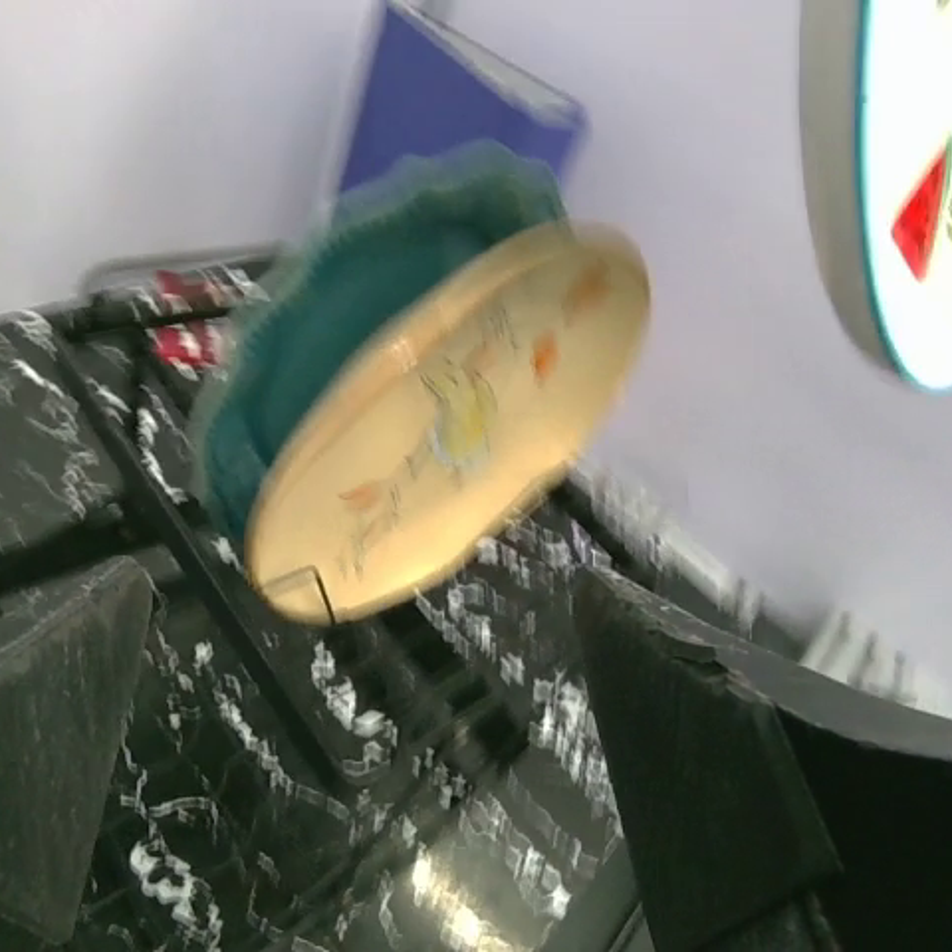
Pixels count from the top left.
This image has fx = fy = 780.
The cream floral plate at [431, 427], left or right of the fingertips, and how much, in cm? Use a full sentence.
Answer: In the left-right direction, the cream floral plate at [431, 427] is displaced from the claw by 2.5 centimeters to the right.
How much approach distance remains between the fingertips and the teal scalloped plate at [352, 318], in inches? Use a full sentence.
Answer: The remaining forward travel before the fingers are even with the teal scalloped plate at [352, 318] is 6.4 inches.
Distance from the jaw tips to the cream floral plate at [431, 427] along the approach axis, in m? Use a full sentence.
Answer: The gripper's remaining advance to be level with the cream floral plate at [431, 427] is 0.148 meters.
